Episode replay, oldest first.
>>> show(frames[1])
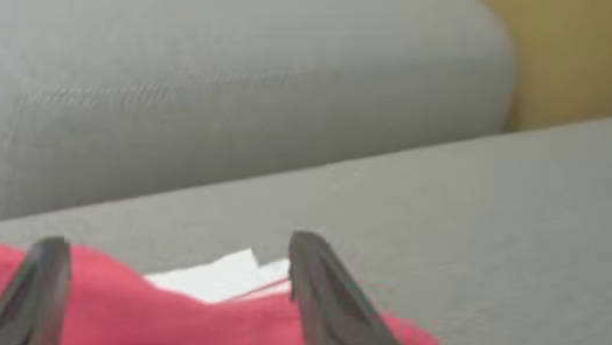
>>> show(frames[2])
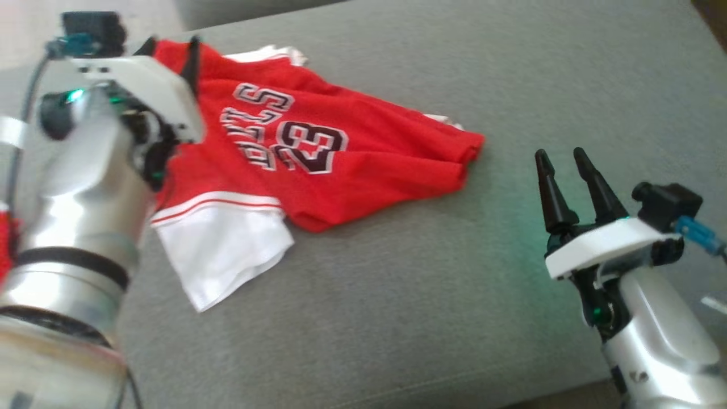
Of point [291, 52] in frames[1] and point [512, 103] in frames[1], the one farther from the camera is point [512, 103] in frames[1].
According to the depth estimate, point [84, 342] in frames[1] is 21.9 cm from the camera.
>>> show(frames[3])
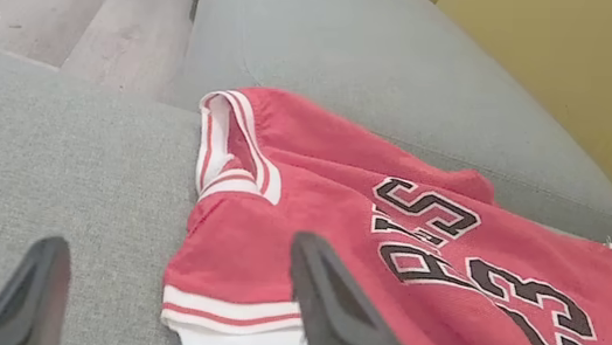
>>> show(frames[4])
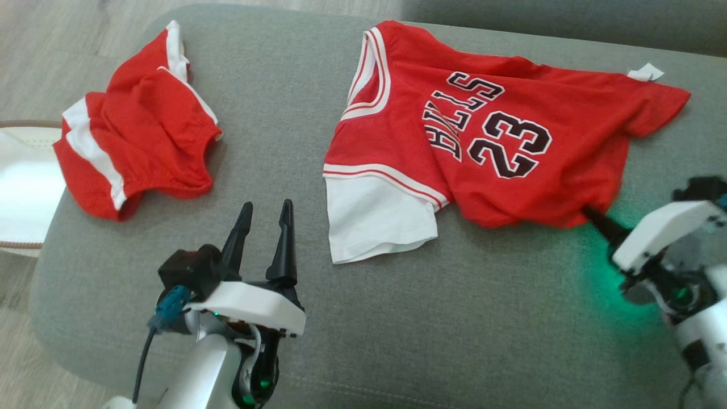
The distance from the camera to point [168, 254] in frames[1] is 29.6 cm.
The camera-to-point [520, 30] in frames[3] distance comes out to 129.6 cm.
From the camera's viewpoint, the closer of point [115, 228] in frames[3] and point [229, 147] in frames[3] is point [115, 228] in frames[3].
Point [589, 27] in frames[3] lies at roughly 111.4 cm from the camera.
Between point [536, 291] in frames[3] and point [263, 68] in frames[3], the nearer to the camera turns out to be point [536, 291] in frames[3].
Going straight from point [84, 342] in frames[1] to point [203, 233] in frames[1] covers 10.9 cm.
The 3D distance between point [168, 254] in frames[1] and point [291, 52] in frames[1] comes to 27.9 cm.
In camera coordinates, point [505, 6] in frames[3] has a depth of 138.5 cm.
